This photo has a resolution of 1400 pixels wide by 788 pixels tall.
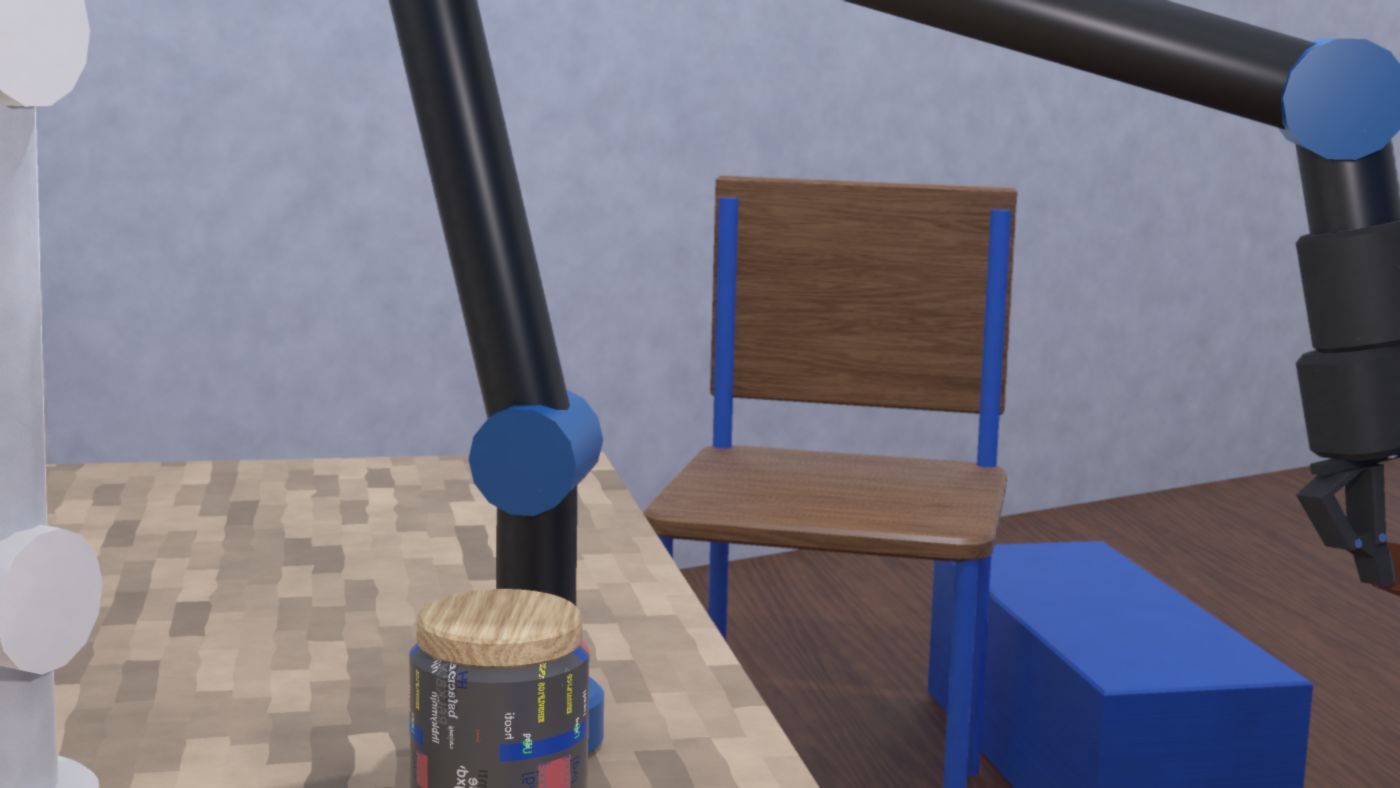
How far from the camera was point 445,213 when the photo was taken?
1038 mm

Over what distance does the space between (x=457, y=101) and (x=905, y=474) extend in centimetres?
158.5

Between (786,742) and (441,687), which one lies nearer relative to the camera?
(441,687)

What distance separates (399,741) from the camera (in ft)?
3.628

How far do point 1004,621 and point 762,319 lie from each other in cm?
55.7

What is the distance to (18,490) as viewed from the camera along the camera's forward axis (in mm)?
897

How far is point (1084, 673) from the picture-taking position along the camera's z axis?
7.794 ft

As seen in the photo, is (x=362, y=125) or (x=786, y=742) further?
(x=362, y=125)

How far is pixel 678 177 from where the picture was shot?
348.0cm

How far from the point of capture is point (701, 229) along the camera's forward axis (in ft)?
11.578

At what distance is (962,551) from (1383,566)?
1233mm

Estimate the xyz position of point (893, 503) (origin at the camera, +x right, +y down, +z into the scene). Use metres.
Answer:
(0.249, 0.141, 2.368)

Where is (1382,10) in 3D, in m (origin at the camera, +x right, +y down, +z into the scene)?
(1.672, -0.940, 4.504)

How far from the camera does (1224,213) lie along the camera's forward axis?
4.324 meters

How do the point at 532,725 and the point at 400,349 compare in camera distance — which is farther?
the point at 400,349

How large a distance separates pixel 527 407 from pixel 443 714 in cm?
22.1

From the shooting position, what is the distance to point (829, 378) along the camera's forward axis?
8.569 feet
